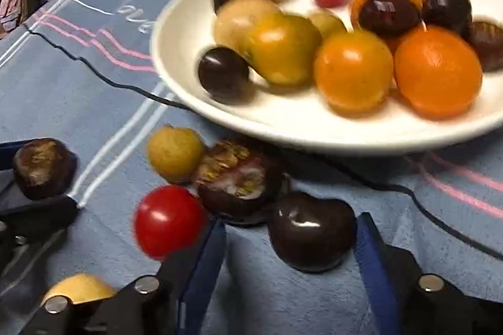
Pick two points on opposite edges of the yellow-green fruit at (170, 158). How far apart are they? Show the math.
Physical size ≈ 2.6 cm
Opposite edges: (161, 177), (186, 127)
Size in pixels = √((186 - 161)² + (177 - 127)²) = 56 px
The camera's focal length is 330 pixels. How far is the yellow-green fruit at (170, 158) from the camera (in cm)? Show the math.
Depth = focal length · physical size / size in pixels = 330 · 2.6 / 56 = 15.3 cm
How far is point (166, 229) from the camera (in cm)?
11.4
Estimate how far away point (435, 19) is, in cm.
15.9
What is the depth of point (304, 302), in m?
0.110
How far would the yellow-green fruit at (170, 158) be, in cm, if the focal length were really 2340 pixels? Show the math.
Depth = focal length · physical size / size in pixels = 2340 · 2.6 / 56 = 108.6 cm
